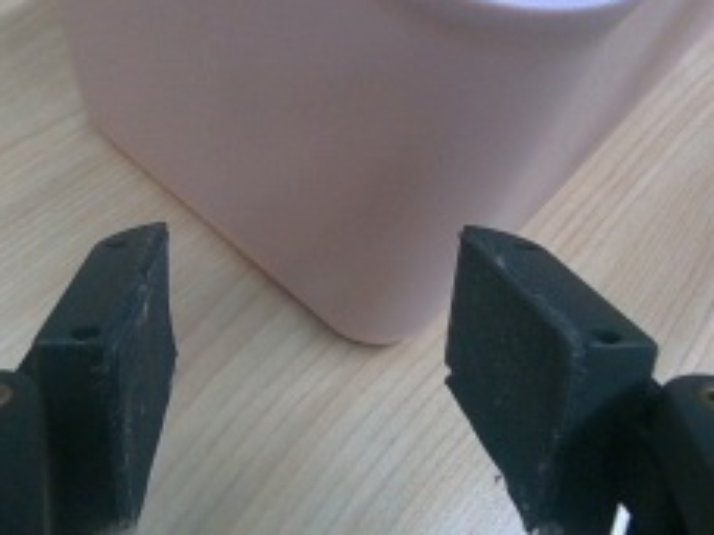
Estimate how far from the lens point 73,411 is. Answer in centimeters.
about 7.2cm
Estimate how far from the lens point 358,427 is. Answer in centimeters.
about 19.5cm
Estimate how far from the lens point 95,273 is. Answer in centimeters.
about 8.7cm
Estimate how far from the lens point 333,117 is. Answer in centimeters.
about 13.9cm
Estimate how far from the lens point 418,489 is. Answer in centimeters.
about 18.9cm
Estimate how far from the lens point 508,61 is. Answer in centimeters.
about 11.1cm
